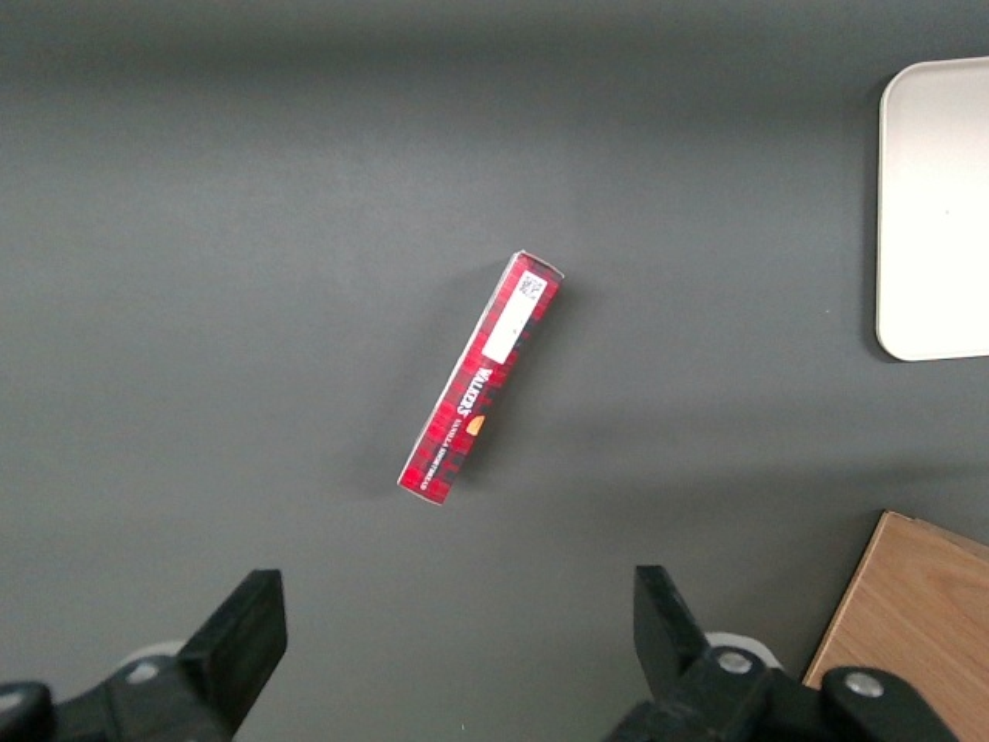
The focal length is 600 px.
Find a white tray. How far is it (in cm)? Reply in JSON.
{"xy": [935, 217], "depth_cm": 54.1}
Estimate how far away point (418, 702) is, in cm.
61.0
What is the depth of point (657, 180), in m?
0.534
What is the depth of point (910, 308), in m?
0.553
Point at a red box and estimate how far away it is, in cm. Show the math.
Pixel: (481, 381)
Edges: (416, 493), (541, 261)
Span in the image = √((541 - 416)² + (493 - 261)²) = 264 px
True span ≈ 21.6 cm
Distance from the camera = focal length · true span / span in the image = 600 · 21.6 / 264 = 49.1 cm
